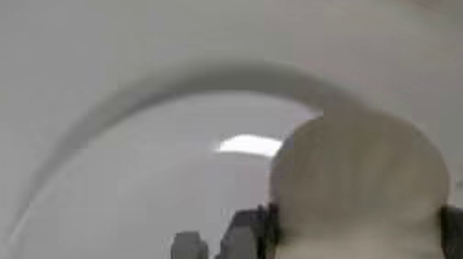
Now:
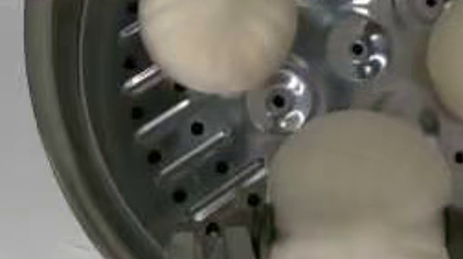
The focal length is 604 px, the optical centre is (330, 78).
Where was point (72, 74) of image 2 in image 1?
out of view
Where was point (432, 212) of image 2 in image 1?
moved
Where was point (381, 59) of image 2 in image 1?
out of view
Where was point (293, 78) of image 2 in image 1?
out of view
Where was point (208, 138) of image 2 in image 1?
out of view
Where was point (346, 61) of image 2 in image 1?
out of view
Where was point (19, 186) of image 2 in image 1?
out of view
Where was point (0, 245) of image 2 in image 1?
out of view
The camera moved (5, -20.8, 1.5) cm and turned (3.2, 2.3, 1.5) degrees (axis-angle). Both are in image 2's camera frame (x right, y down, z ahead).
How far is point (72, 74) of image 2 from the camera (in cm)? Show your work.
Match in image 1: out of view, so can't triangulate
Depth by eye ≈ 26.1 cm
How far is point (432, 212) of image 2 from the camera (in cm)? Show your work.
Match in image 1: it moved, so can't triangulate
Depth by eye ≈ 22.4 cm
